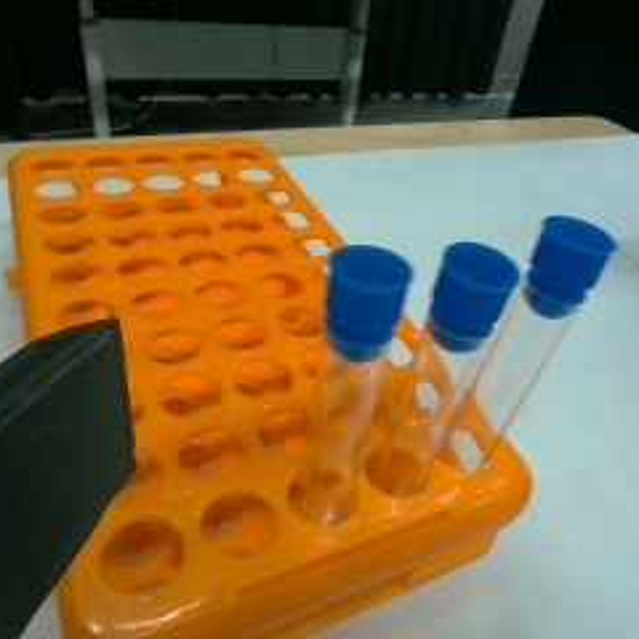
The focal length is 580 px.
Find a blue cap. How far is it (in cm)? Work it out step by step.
Location: (368, 275)
Edge pixels: (359, 361), (373, 248)
Apparent size = sqrt((373 - 359)^2 + (361 - 248)^2) = 114 px
Real size: about 2.3 cm
Distance = focal length * real size / apparent size = 580 * 2.3 / 114 = 11.7 cm
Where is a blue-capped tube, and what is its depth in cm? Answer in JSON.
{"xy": [477, 275], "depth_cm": 11.7}
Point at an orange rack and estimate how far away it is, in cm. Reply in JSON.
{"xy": [177, 240], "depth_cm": 23.2}
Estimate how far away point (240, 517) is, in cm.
14.9
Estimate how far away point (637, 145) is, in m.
0.57
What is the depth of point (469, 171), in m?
0.45
